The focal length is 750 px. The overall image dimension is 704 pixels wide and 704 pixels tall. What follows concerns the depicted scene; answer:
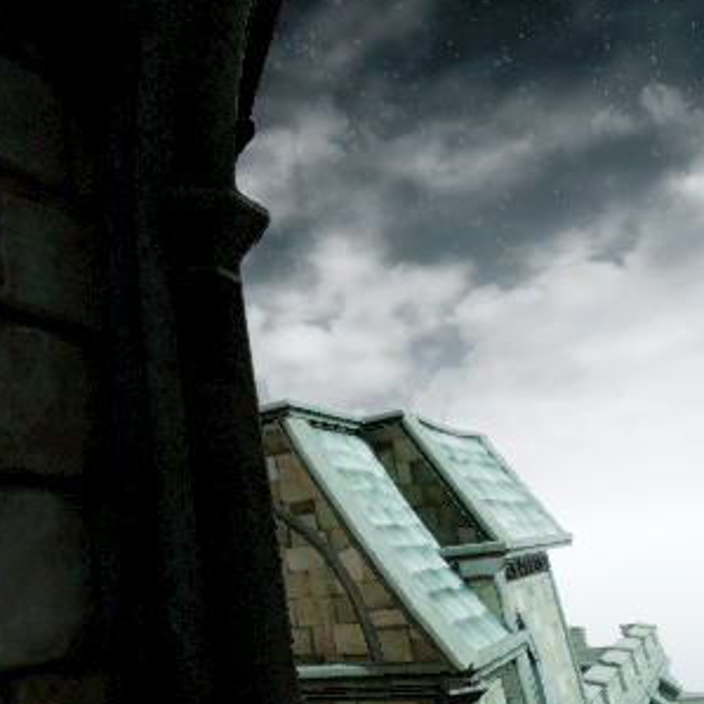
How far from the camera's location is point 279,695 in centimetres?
152

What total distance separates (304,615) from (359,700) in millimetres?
1528

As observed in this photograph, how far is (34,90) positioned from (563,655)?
21043 millimetres

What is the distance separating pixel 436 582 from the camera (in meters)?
14.7

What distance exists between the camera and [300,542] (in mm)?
14507

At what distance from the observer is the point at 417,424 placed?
17298mm

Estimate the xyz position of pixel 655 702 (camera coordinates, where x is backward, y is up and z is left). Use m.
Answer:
(-28.25, -10.76, -9.14)

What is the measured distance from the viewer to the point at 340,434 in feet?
53.6

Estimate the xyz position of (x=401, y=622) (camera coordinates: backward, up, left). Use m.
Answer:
(-13.30, -4.24, -0.64)

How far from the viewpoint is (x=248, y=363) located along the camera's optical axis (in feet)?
5.69

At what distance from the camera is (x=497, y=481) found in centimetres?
2017

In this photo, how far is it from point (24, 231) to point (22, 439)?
414 millimetres

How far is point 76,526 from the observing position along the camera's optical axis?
1.39 m

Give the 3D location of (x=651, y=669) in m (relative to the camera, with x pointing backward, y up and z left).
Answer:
(-31.67, -10.97, -10.16)

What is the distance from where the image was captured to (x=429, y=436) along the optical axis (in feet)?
57.0
